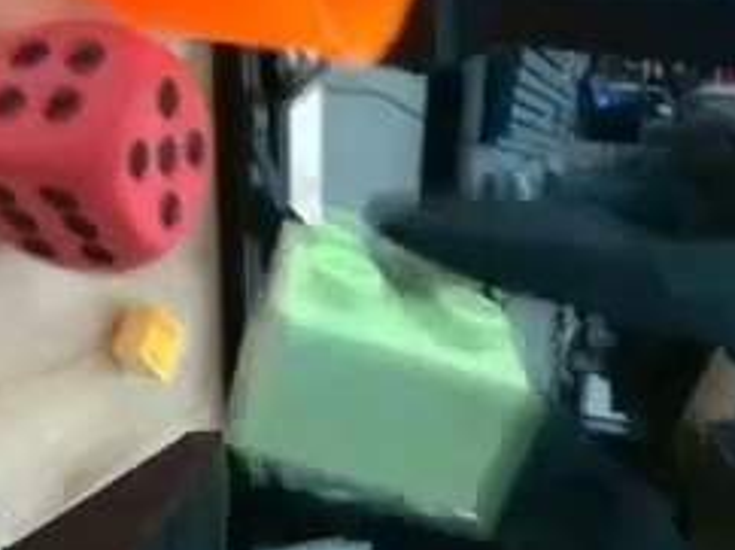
Does dragging the red block seen at (x=83, y=123) leftward take it away from the middle of the image?

Yes.

If both were equally far from the lens, would the red block seen at (x=83, y=123) block less of the view behind it than the pale green block seen at (x=387, y=402)?

No.

Counting the pale green block seen at (x=387, y=402) and the red block seen at (x=83, y=123), how many lie further left in the image than the red block seen at (x=83, y=123): one or none?

None.

Does the pale green block seen at (x=387, y=402) fail to be nearer the lens than the red block seen at (x=83, y=123)?

No.

